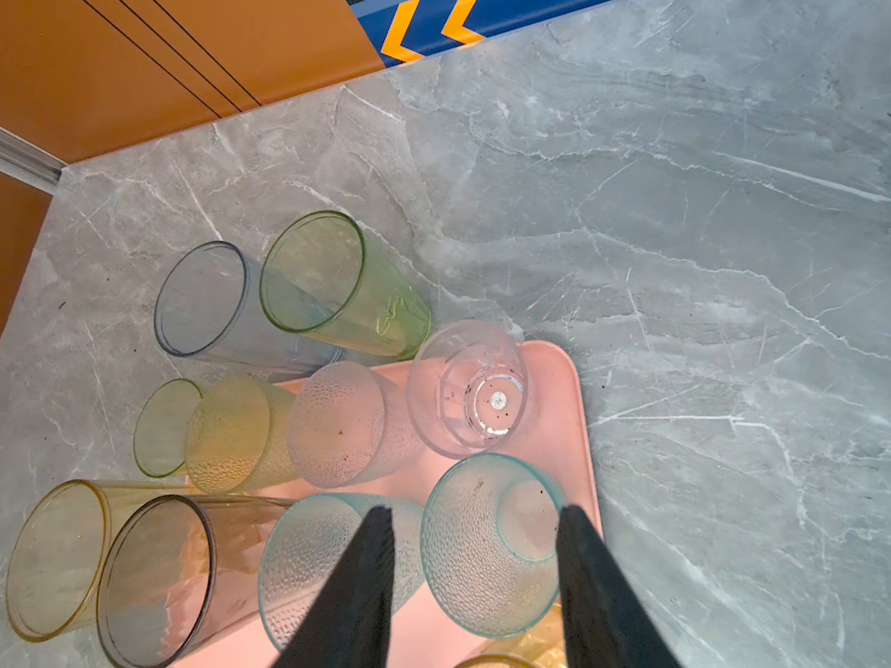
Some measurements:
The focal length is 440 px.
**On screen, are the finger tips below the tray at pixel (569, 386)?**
Yes

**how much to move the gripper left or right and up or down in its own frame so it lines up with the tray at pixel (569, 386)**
Right by 6.6 centimeters, then down by 13.9 centimeters

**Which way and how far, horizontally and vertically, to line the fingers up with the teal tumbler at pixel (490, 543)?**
Right by 0.3 centimeters, then down by 13.3 centimeters

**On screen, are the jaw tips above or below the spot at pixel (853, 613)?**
Above

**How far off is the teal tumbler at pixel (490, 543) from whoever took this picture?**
23.4 centimeters

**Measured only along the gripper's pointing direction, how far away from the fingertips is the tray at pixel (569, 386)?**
21.7 centimeters

